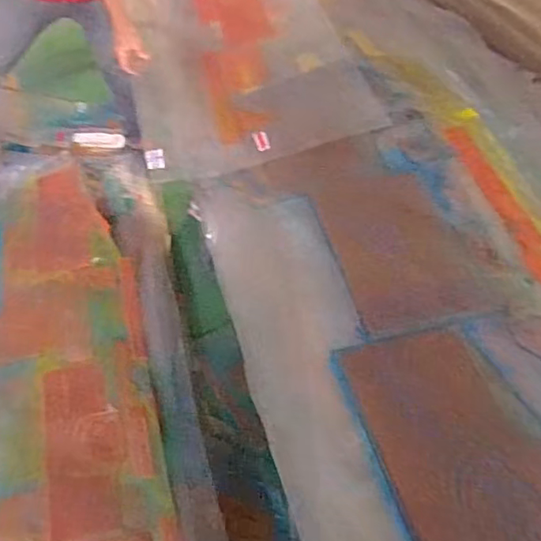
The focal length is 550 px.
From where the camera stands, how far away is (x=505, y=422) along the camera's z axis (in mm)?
803

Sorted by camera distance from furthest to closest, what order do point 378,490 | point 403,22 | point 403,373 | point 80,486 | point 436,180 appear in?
point 403,22 → point 80,486 → point 436,180 → point 403,373 → point 378,490

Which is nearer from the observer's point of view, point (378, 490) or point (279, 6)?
point (378, 490)

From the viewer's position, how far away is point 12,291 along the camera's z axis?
1.499 metres

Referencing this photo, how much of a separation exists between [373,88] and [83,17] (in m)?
1.045

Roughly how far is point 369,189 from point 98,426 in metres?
0.860

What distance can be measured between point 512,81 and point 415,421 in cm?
90.7

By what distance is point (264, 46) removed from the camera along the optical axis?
4.538 feet

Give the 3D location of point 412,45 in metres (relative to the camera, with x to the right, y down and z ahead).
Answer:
(0.341, -0.554, 1.379)

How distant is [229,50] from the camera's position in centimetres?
138.5

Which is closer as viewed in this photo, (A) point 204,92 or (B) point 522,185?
(B) point 522,185

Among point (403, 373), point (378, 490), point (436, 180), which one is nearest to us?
point (378, 490)

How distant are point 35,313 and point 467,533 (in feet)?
3.932

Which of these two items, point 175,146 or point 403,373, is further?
point 175,146

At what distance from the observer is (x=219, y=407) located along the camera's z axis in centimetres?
158.2

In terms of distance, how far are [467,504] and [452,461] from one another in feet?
0.173

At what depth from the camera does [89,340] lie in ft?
4.772

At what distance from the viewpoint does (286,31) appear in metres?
1.389

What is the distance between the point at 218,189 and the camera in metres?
1.073

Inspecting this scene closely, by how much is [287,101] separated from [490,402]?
734 mm

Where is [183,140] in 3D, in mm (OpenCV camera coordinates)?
(-195, -286, 1182)

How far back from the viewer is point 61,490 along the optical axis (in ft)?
4.005

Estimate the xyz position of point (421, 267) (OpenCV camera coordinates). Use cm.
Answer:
(25.2, -0.6, 96.8)
